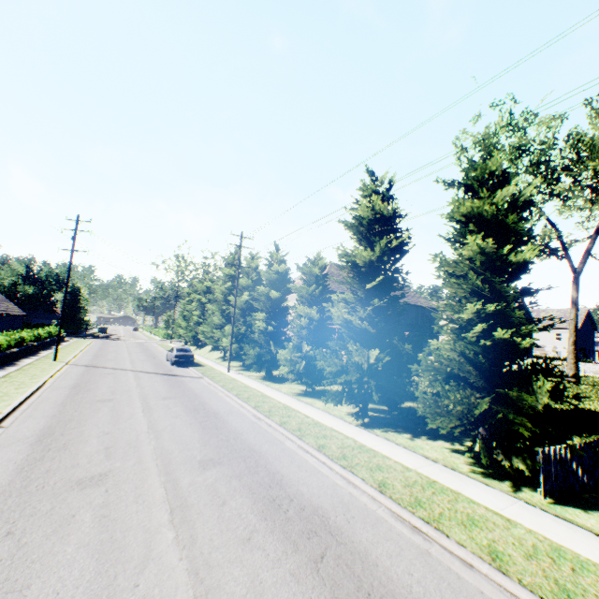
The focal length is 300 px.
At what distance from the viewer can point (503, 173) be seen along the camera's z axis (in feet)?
33.0

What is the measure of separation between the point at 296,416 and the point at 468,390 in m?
7.04

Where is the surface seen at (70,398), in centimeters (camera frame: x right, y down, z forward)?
(-1055, 455, 1381)

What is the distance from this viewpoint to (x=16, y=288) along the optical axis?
54344 mm

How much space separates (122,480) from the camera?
279 inches

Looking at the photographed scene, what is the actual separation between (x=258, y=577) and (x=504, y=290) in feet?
30.4

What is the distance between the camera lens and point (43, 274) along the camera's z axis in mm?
56906

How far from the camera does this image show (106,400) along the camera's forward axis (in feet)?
45.6

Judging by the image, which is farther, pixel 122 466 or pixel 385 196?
pixel 385 196

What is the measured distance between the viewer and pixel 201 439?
10008mm

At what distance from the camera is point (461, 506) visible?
686 cm

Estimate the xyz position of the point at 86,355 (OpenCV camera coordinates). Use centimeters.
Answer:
(-2109, 552, 2967)

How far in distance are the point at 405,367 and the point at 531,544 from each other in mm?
7956

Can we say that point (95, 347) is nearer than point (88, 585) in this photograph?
No

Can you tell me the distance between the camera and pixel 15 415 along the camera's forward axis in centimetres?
1105

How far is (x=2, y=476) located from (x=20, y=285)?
2586 inches

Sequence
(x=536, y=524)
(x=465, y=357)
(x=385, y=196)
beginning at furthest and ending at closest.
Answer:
(x=385, y=196) > (x=465, y=357) > (x=536, y=524)

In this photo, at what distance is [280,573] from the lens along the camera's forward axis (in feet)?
15.5

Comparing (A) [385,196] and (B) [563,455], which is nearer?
(B) [563,455]

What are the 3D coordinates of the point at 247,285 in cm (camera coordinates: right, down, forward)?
(-493, -129, 2844)

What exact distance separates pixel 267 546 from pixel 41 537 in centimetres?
381

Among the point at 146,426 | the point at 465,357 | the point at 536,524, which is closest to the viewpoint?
the point at 536,524

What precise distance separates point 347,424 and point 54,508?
969cm
